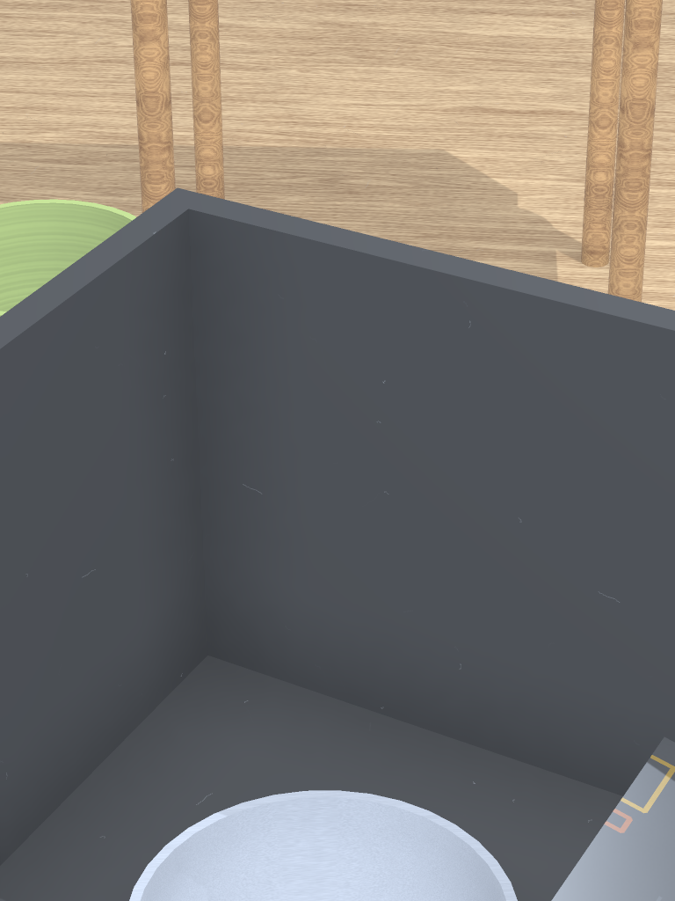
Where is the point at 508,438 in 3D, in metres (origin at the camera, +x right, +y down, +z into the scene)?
(0.050, -0.003, 0.701)

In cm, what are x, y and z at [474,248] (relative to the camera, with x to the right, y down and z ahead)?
(13.7, -20.2, 239.9)

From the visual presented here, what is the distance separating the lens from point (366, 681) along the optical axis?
0.777 m

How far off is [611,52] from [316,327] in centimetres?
158.5

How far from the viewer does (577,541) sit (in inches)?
27.81

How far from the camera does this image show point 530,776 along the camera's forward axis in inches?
29.68

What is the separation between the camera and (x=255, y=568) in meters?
0.777

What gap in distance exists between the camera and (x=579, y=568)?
711mm

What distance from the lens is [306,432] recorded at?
73.8 cm

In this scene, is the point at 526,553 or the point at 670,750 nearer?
the point at 670,750

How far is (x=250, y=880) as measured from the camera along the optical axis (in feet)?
2.266

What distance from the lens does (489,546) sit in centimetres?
72.4

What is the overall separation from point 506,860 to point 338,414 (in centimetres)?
14.3

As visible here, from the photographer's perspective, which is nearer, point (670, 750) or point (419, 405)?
point (670, 750)

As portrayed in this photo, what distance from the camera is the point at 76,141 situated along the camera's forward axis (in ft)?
8.593

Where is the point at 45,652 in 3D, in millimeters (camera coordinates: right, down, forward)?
(-87, 60, 711)

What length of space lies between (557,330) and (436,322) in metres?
0.039

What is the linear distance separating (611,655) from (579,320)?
0.366 ft

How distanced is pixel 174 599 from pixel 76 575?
0.216 feet

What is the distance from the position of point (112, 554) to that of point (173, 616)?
0.054 metres
